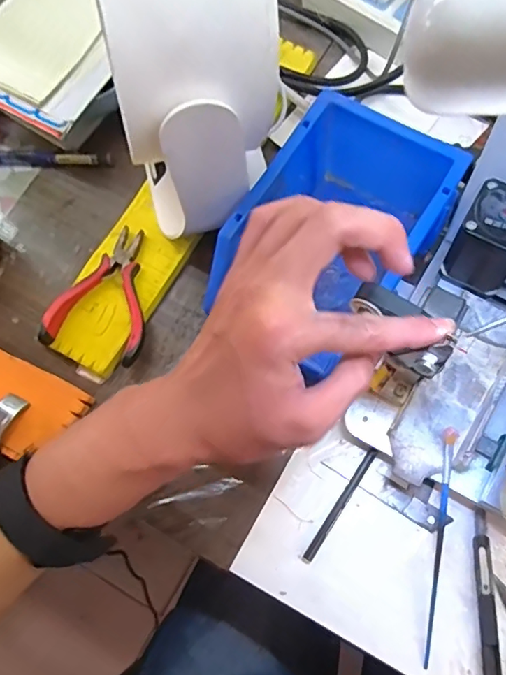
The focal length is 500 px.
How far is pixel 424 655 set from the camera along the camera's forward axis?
12.15 inches

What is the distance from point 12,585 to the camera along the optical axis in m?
0.265

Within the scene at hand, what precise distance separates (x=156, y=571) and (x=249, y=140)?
3.149 ft

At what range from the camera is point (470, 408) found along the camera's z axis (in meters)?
0.346

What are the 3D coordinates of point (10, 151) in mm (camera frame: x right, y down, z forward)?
(-220, -166, 511)

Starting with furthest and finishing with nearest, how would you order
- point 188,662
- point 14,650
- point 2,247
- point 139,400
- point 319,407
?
1. point 14,650
2. point 2,247
3. point 188,662
4. point 139,400
5. point 319,407

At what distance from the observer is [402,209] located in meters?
0.423

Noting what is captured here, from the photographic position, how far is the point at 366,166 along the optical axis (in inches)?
16.44

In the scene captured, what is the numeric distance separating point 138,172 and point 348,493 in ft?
1.085

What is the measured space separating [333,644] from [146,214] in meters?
0.436

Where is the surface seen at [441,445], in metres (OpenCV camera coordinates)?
(0.134, 0.077, 0.337)

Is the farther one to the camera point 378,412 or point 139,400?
point 378,412

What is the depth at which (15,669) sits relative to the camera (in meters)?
1.028

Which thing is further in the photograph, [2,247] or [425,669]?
[2,247]

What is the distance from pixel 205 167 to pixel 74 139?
205mm

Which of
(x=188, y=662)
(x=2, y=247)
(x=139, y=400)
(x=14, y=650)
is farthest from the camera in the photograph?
(x=14, y=650)

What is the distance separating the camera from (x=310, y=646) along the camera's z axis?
17.37 inches

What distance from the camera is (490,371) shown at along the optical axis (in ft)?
1.154

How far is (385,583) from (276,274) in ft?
0.805

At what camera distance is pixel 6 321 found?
452 mm

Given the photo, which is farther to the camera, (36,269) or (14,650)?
(14,650)

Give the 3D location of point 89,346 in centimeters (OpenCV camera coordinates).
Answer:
(-12.8, 1.0, 41.5)

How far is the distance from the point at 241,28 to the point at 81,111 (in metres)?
0.218
